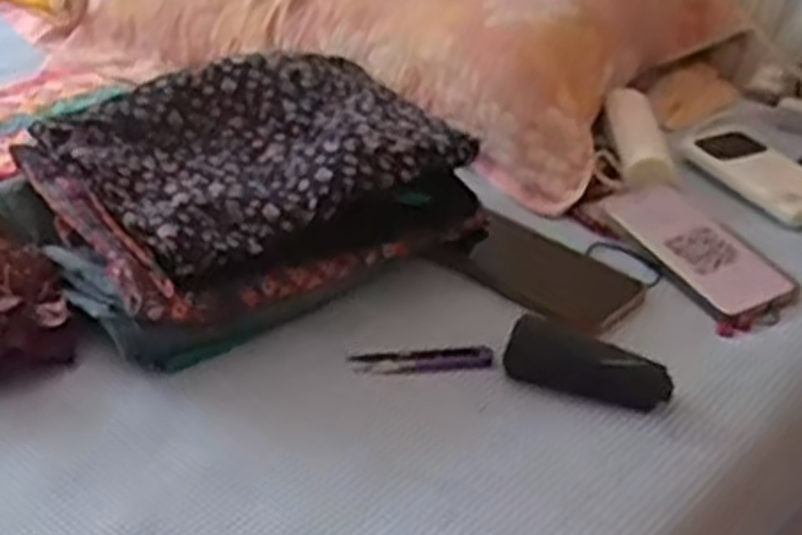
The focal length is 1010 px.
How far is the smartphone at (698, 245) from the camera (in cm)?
81.6
